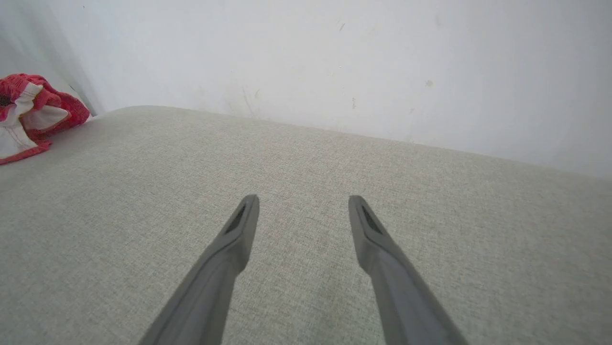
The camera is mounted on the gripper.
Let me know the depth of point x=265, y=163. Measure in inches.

10.0in or so.

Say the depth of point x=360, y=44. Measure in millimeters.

Roughly 395mm.

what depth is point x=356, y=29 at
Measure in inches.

About 15.1in from the camera.

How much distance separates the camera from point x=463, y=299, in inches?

Around 5.0in.

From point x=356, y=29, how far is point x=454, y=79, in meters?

I get 0.179m.

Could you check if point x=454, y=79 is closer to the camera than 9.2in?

No

